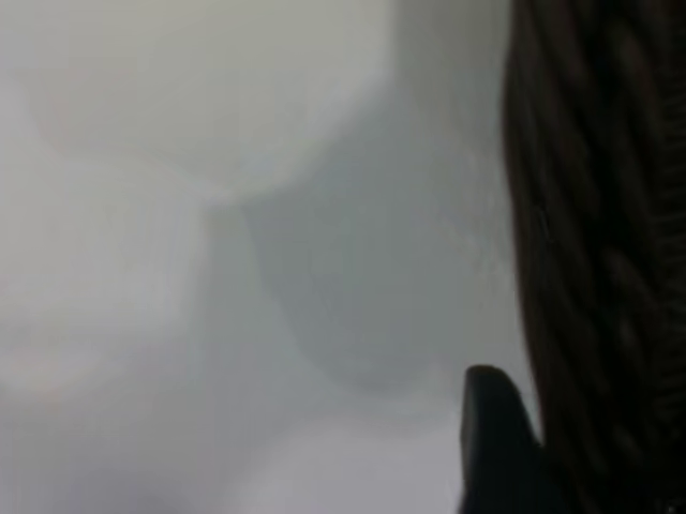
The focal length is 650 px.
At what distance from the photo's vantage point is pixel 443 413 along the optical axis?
20.9cm

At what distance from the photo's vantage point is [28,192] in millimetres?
186

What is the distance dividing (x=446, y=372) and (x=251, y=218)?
3.00 inches

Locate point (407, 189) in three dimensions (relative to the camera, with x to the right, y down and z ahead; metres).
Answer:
(0.016, -0.021, 0.185)

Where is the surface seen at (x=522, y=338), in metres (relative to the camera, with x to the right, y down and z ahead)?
(0.052, 0.023, 0.200)

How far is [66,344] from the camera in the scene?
0.20 m

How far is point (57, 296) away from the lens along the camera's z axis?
0.20 m

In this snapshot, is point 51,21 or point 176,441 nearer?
point 51,21

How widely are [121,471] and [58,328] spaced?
53 mm

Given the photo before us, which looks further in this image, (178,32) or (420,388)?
(420,388)

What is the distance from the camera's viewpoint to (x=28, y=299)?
0.646 feet

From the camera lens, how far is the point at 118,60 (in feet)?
0.57

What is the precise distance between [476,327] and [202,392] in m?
0.09

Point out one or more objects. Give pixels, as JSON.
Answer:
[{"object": "woven wall", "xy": [600, 257]}]

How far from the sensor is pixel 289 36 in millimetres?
171

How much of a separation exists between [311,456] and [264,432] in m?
0.02

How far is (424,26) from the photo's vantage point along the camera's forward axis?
0.17 metres
